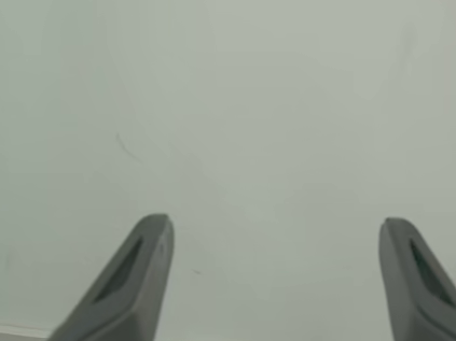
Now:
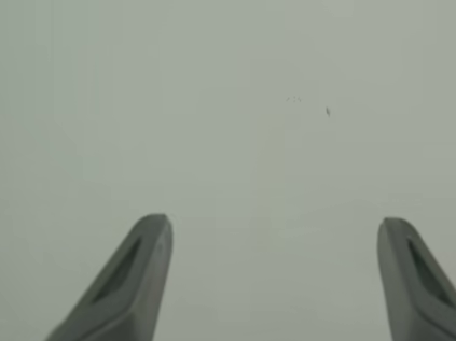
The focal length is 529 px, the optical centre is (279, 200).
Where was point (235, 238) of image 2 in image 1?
[363, 58]
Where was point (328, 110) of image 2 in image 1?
out of view
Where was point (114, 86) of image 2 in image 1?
out of view
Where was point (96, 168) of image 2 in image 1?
out of view
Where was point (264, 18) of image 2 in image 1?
out of view
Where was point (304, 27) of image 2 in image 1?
out of view
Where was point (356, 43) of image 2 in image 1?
out of view
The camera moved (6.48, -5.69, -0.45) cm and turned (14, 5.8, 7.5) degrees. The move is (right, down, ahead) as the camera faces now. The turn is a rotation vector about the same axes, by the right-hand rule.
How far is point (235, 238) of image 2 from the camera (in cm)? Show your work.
In image 1: (363, 58)
Lens distortion: small
Without the rotation = (363, 58) rotated by (-14, -5.8, -7.5) degrees = (297, 185)
Parallax in x = 297 - 235 = 62 px
Pixels from centre = 297 - 279 = 18 px
Depth = (focal length · move right - pixels from centre · move ahead) / parallax = (529 · 6.48 - 18 · (-0.45)) / 62 = (3427.92 - (-8.1)) / 62 = 3436.02 / 62 = 55.4 cm
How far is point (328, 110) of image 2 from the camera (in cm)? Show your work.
In image 1: out of view, so can't triangulate
Depth by eye ≈ 52.0 cm
